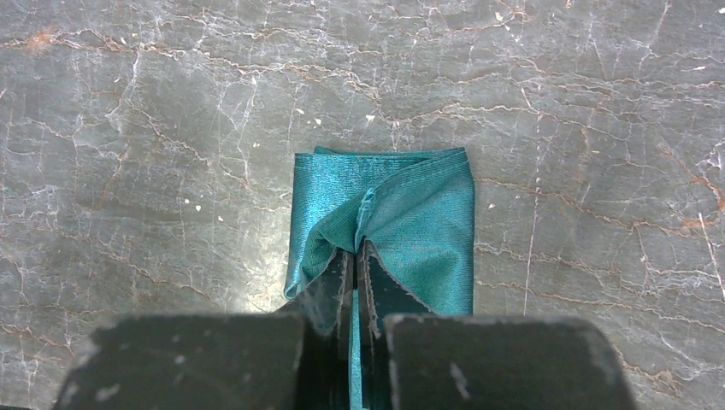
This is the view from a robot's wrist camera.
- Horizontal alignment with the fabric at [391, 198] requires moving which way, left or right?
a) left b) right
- b
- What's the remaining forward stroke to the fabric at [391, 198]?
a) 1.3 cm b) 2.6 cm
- b
